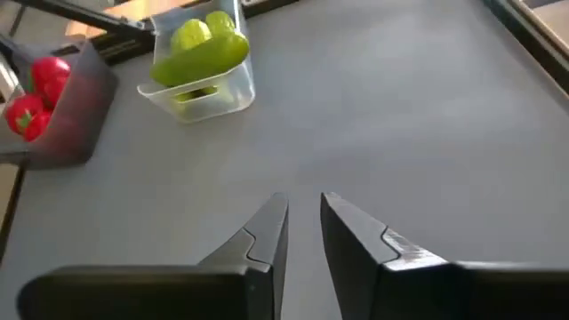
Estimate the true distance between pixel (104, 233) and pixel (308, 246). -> In the real scene, pixel (104, 233) and pixel (308, 246) are separated by 26.6 cm, point to point.
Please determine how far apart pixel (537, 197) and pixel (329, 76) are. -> The distance of pixel (537, 197) from pixel (329, 76) is about 27.7 cm.
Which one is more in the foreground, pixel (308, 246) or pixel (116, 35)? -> Of pixel (308, 246) and pixel (116, 35), the shallower in depth is pixel (308, 246).
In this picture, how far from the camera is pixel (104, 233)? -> The z-distance from the camera to pixel (104, 233) is 36.9 cm.
